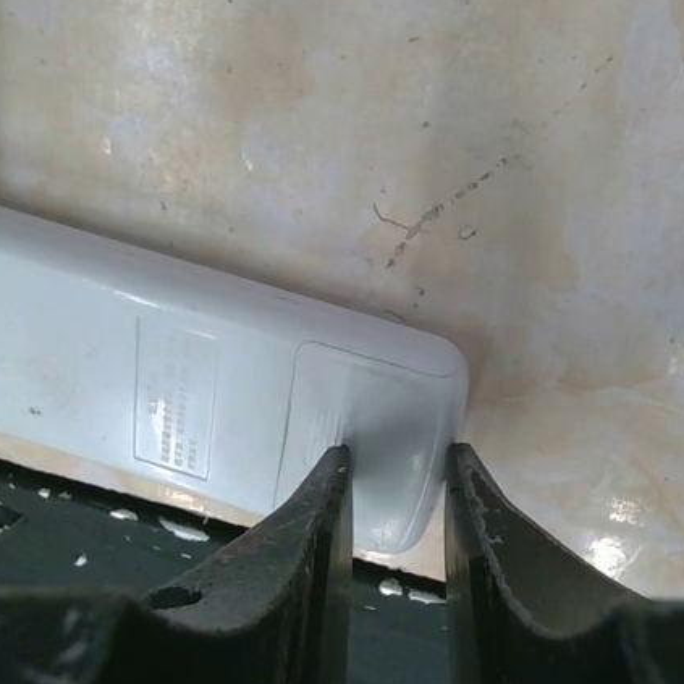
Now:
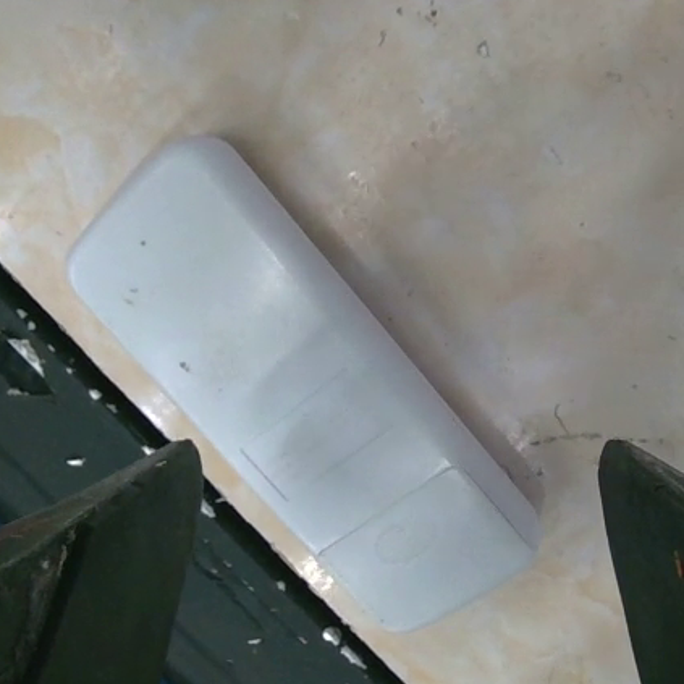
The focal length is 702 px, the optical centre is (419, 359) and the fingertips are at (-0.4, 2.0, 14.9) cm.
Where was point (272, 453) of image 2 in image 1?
[158, 444]
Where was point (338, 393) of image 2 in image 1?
[153, 345]
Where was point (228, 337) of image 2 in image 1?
[34, 357]
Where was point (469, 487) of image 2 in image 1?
[332, 354]
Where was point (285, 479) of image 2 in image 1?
[188, 460]
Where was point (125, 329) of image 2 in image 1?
out of view
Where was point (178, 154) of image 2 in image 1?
out of view
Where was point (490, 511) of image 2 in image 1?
[373, 367]
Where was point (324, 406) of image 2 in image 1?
[154, 366]
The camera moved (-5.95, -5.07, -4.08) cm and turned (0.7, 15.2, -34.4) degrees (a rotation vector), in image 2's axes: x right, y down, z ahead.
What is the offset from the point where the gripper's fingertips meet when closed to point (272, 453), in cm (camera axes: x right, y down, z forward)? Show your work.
In image 1: (158, 444)
Lens distortion: small
Without the rotation = (158, 444) rotated by (-0.7, -15.2, 34.4) degrees = (-78, 218)
Parallax in x = -78 − 272 = -350 px
Pixels from centre = -78 − 419 = -497 px
Depth = (focal length × move right − pixels from centre × move ahead) ÷ parallax = (702 × (-5.95) − (-497) × (-4.08)) ÷ (-350) = (-4176.9 − 2027.76) ÷ (-350) = -6204.66 ÷ (-350) = 17.7 cm
Right of the camera = (x − centre x) × depth ÷ focal length = (272 − 419) × 17.7 ÷ 702 = -3.7 cm
Down from the camera = (y − centre y) × depth ÷ focal length = (453 − 359) × 17.7 ÷ 702 = 2.4 cm
Offset = (right, down, depth) − fingertips = (-3.7, 2.4, 17.7) − (-0.4, 2.0, 14.9) = (-3.3, 0.4, 2.8) cm
Between the fingers? no
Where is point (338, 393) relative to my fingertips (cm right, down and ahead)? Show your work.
In image 1: (153, 345)
Lens distortion: small
Without the rotation = (153, 345) rotated by (-0.7, -15.2, 34.4) degrees = (-13, 123)
Parallax in x = -13 − 338 = -351 px
Pixels from centre = -13 − 419 = -432 px
Depth = (focal length × move right − pixels from centre × move ahead) ÷ parallax = (702 × (-5.95) − (-432) × (-4.08)) ÷ (-351) = (-4176.9 − 1762.56) ÷ (-351) = -5939.46 ÷ (-351) = 16.9 cm
Right of the camera = (x − centre x) × depth ÷ focal length = (338 − 419) × 16.9 ÷ 702 = -1.9 cm
Down from the camera = (y − centre y) × depth ÷ focal length = (393 − 359) × 16.9 ÷ 702 = 0.8 cm
Offset = (right, down, depth) − fingertips = (-1.9, 0.8, 16.9) − (-0.4, 2.0, 14.9) = (-1.5, -1.2, 2.0) cm
Between the fingers? no
